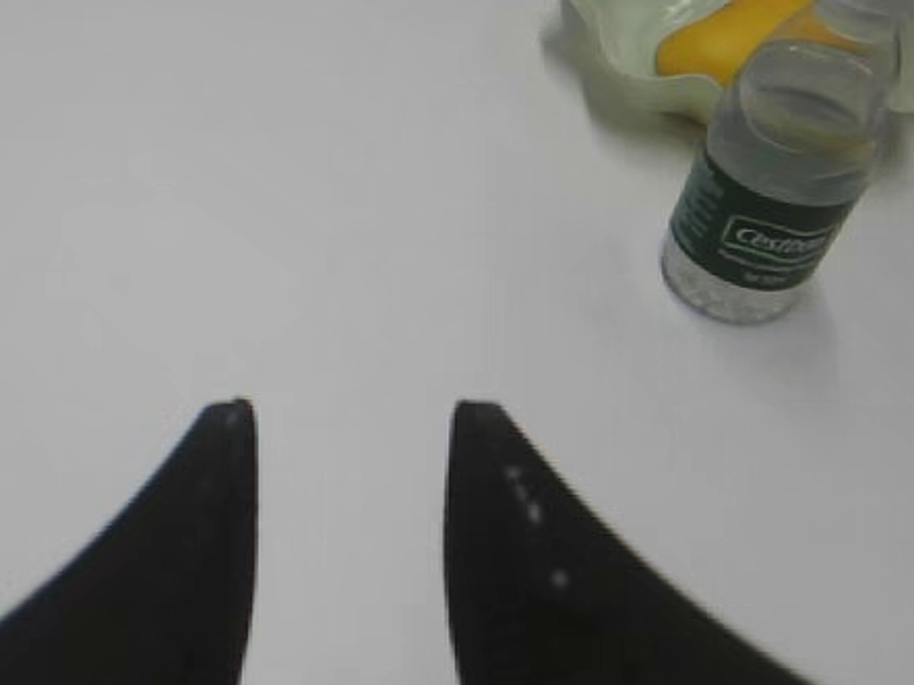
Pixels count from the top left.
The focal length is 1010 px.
Question: How far left or right of the fingertips is the bottle at <782, 135>?
(A) right: 6.5 inches
(B) left: 6.5 inches
Answer: A

Question: What's the approach distance from the fingertips to the bottle at <782, 135>?
(A) 5.6 inches
(B) 3.1 inches
(C) 10.3 inches
Answer: C

